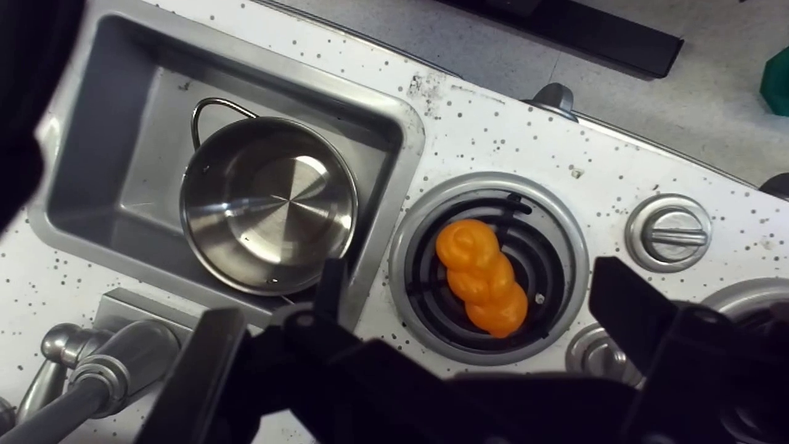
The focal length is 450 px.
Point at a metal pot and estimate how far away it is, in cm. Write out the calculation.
Location: (269, 199)
Edges: (255, 294), (281, 118)
Apparent size = sqrt((281 - 255)^2 + (294 - 118)^2) = 178 px
True size ≈ 12.7 cm
Distance = focal length * true size / apparent size = 450 * 12.7 / 178 = 32.1 cm
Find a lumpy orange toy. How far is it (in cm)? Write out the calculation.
Location: (481, 275)
Edges: (452, 223), (510, 333)
Apparent size = sqrt((510 - 452)^2 + (333 - 223)^2) = 124 px
True size ≈ 7.9 cm
Distance = focal length * true size / apparent size = 450 * 7.9 / 124 = 28.7 cm
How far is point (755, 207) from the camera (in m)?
0.305
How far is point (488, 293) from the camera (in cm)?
28.4
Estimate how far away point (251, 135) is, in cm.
33.1
